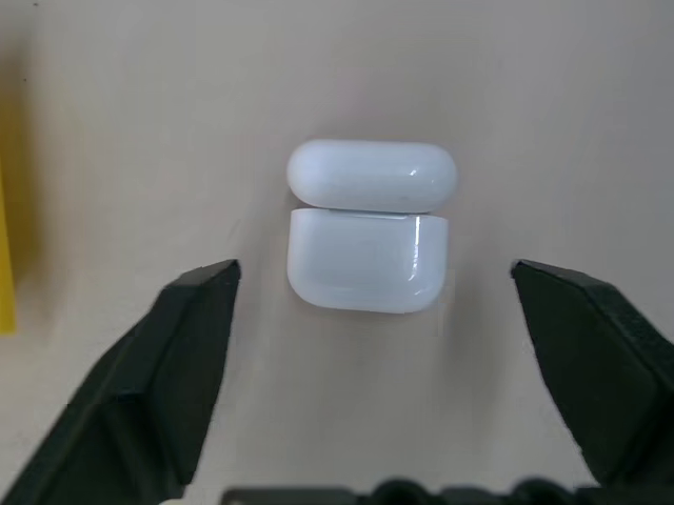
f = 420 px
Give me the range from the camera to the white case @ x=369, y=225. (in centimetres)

Around 12.2 centimetres.

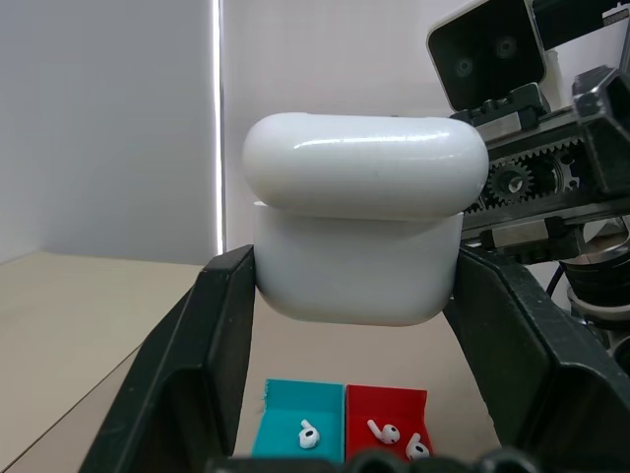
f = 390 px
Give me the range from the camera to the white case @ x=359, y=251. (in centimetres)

Around 9.1 centimetres.

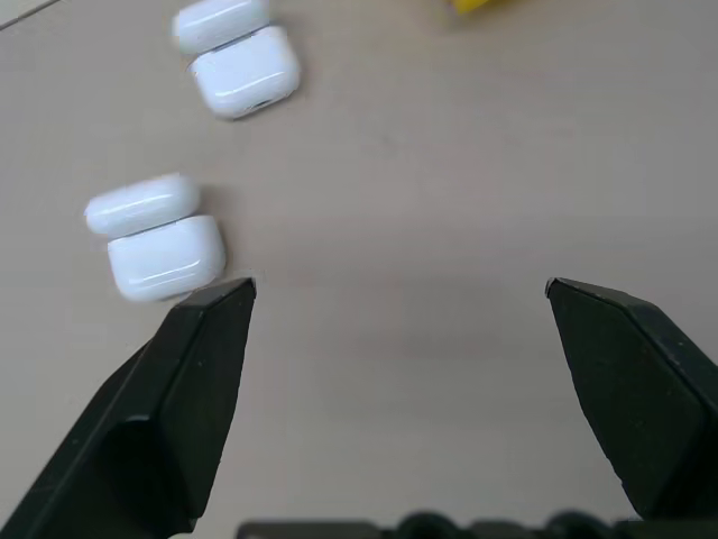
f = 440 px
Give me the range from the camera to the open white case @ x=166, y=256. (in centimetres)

Around 19.6 centimetres.

